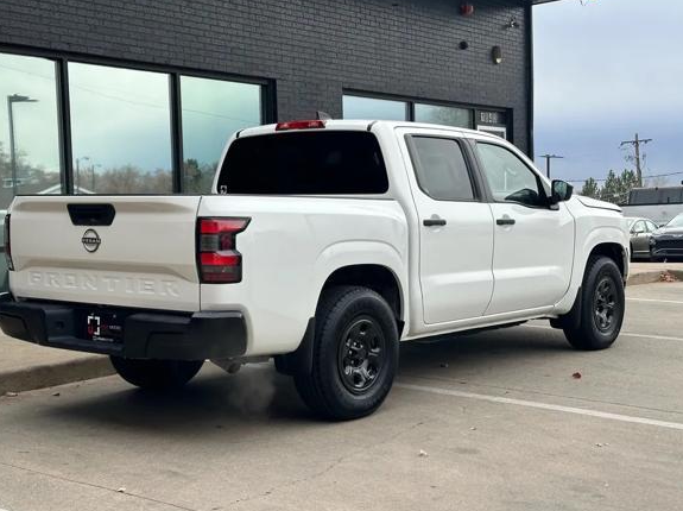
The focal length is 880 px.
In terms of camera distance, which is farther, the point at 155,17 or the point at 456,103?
the point at 456,103

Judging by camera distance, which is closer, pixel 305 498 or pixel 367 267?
pixel 305 498

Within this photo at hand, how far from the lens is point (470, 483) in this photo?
4611 mm

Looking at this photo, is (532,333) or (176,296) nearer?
(176,296)

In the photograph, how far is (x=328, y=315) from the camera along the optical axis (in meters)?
5.54

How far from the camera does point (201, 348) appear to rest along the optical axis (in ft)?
16.2

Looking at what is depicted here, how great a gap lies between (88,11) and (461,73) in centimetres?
736

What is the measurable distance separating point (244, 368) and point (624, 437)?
11.4 feet

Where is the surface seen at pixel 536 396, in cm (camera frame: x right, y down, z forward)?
(145, 105, 659)

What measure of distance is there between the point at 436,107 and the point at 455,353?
7618 mm

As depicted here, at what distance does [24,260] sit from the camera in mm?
5844

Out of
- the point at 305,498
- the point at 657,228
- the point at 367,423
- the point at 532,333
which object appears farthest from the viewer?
the point at 657,228

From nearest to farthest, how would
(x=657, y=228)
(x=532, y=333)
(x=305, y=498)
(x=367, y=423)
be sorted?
(x=305, y=498) → (x=367, y=423) → (x=532, y=333) → (x=657, y=228)

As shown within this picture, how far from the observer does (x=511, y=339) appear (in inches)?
363

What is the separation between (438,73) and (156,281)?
10.5m

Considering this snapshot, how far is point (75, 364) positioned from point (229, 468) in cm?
273

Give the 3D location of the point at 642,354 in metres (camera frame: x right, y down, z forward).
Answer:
(2.82, 0.93, 8.32)

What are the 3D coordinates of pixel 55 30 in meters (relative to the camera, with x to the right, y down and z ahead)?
(-3.09, -2.43, 9.48)

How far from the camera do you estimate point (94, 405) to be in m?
6.34

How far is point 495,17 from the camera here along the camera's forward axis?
15.9 m

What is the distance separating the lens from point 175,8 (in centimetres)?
1062

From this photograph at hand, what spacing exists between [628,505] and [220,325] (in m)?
2.32

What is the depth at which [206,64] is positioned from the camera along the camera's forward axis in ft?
36.2
